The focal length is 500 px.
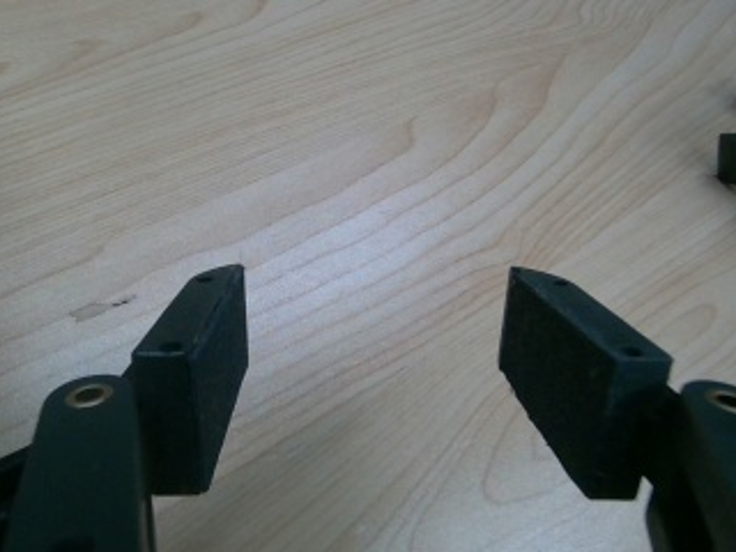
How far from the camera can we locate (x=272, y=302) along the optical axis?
0.525 ft

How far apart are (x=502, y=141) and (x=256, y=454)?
6.47 inches

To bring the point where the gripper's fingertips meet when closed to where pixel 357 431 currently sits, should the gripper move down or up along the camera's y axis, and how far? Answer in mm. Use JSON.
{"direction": "down", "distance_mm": 38}

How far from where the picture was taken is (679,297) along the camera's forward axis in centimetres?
20.3

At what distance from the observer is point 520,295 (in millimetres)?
97

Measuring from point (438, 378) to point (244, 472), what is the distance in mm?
66

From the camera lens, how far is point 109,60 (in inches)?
7.59

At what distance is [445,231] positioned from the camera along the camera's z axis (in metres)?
0.19

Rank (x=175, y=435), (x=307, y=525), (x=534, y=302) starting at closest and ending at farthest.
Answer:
1. (x=175, y=435)
2. (x=534, y=302)
3. (x=307, y=525)

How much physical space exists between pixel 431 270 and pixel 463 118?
3.24 inches

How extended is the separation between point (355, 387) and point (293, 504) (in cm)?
3.8

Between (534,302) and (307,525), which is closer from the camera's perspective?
(534,302)

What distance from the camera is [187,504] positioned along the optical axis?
0.416 ft

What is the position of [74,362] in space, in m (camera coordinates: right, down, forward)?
(-0.084, 0.025, 0.136)

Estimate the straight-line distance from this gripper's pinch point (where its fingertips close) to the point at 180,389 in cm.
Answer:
5.3

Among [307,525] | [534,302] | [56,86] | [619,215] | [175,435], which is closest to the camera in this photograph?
[175,435]

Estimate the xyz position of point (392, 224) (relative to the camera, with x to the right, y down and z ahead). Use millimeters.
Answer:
(8, -19, 186)

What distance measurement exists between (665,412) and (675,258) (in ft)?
0.54

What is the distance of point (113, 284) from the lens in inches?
5.90

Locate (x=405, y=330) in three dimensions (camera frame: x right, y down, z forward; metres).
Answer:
(0.012, 0.018, 0.167)

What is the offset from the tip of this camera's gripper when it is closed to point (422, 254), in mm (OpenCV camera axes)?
(19, -15, 69)

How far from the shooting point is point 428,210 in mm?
194

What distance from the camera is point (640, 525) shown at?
15.3 cm

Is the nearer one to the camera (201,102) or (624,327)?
(624,327)

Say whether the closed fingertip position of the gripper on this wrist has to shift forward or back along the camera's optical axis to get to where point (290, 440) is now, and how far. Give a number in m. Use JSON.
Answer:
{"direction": "forward", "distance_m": 0.027}

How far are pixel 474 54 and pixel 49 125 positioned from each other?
0.631 ft

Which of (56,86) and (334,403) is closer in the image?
(334,403)
